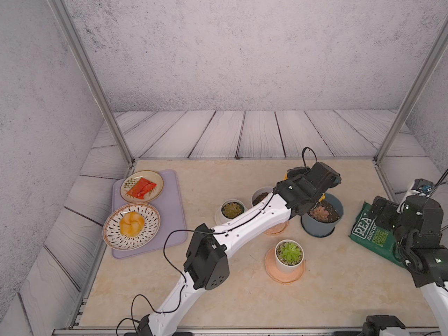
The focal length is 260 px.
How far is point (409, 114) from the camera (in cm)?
105.6
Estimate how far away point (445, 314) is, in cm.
44.1
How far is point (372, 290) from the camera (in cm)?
85.0
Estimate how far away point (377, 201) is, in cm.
65.6
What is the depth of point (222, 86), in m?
0.999
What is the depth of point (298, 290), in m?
0.852
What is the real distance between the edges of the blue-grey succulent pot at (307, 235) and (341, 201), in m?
0.169
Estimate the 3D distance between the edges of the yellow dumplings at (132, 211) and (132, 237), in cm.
9.7
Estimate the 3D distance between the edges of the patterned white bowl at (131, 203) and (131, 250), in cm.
18.9
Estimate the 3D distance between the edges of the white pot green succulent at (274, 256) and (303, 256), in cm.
9.3
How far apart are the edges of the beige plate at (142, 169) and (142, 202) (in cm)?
15.1
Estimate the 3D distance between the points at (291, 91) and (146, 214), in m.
0.736
